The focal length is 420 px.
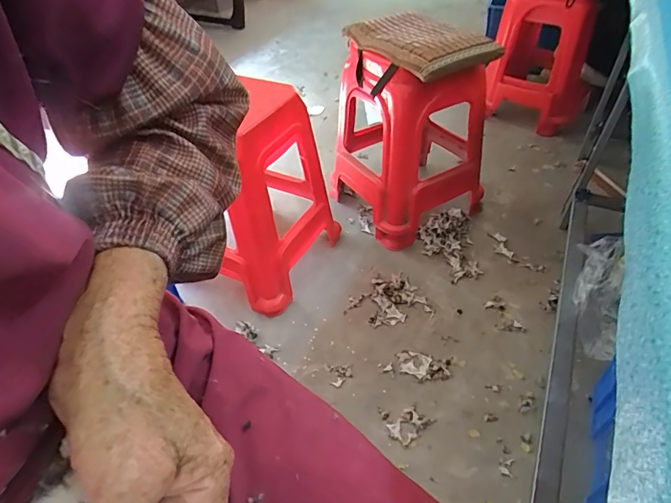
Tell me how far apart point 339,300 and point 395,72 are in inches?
23.93

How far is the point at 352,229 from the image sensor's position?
140.4cm

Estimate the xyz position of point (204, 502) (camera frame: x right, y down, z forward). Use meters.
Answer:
(-0.059, 0.114, 0.191)

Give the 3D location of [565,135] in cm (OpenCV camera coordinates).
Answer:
(94.3, -47.8, 172.9)

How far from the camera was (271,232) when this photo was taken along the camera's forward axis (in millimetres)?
1049

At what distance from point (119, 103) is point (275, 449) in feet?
0.766

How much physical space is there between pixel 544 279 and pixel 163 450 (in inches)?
47.68

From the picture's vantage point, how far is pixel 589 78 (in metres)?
1.686

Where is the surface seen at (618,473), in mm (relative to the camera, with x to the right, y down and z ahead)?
(105, 82, 156)

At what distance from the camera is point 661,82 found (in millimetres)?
333

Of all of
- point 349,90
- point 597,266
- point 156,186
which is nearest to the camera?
point 156,186

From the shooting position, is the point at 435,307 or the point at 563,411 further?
the point at 435,307

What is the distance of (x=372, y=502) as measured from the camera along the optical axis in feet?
0.851

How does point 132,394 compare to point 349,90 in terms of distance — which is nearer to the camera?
point 132,394

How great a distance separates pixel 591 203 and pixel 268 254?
3.149 feet

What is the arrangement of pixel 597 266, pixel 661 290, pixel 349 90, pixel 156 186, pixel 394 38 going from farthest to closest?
pixel 349 90
pixel 394 38
pixel 597 266
pixel 156 186
pixel 661 290

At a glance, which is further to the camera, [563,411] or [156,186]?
[563,411]

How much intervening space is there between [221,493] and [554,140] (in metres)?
1.896

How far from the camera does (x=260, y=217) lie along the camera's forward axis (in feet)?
3.391

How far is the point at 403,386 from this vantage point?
3.203ft

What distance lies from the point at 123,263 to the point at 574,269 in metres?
1.070

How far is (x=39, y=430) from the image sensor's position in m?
0.196

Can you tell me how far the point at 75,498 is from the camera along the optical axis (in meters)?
0.174
